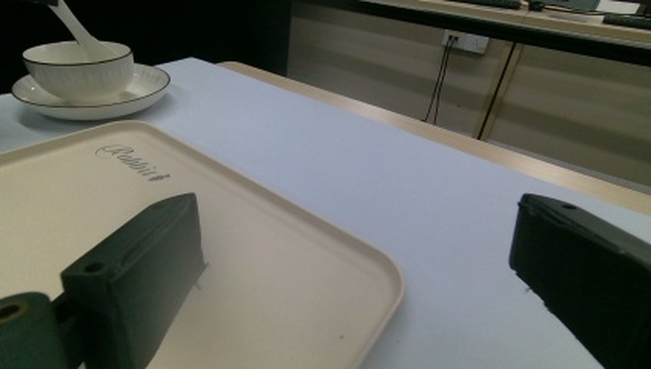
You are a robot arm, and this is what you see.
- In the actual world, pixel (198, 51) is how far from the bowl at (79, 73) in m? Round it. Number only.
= 0.76
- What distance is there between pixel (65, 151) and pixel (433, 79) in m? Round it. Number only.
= 1.34
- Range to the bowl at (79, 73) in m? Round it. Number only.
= 0.38
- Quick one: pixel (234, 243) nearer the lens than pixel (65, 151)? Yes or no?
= yes
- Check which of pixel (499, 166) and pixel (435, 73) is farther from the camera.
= pixel (435, 73)
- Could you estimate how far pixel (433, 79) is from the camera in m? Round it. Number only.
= 1.40
